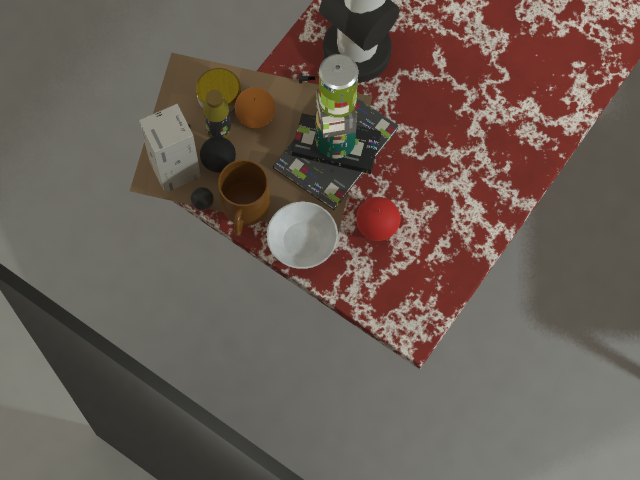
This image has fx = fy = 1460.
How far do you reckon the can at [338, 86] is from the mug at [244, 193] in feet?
roughly 1.2 feet
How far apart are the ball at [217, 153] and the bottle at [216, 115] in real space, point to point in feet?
roughly 0.2 feet
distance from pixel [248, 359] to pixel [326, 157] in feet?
roughly 2.9 feet
